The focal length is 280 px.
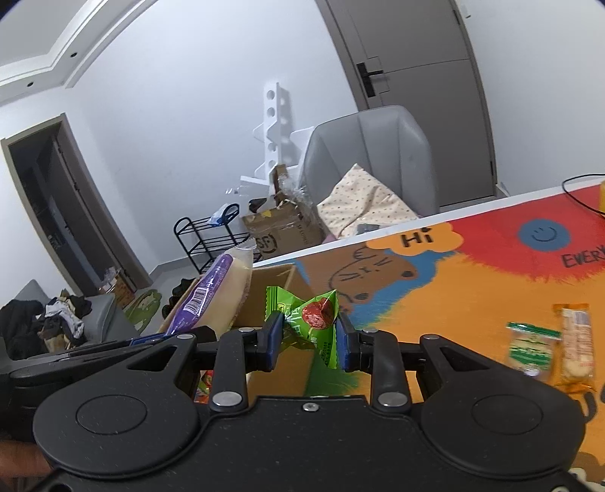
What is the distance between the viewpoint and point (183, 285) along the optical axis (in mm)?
2118

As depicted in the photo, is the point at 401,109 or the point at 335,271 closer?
the point at 335,271

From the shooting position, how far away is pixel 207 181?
2091 mm

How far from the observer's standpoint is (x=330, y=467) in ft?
0.126

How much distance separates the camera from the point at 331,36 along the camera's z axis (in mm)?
1411

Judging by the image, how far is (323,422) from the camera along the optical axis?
51 millimetres

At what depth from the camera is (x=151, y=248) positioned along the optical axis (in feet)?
8.514

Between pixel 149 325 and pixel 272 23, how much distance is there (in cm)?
240.4

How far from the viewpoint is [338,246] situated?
52.3 centimetres

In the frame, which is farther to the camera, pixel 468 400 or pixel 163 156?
pixel 163 156

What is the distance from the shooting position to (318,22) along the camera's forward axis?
4.502 feet

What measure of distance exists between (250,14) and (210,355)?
208.5 cm

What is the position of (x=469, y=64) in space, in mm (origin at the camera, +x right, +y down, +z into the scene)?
(1040, -1206, 1333)

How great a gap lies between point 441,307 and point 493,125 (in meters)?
1.796

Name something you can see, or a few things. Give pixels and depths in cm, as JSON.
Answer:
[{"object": "crinkled green snack packet", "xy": [312, 322], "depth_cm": 12.8}, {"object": "colourful mat", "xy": [473, 273], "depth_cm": 33.6}]

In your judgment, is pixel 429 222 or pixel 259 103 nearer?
pixel 429 222

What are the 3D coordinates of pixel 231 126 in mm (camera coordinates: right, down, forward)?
(-561, -879, 1830)

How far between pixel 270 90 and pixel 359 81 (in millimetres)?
574
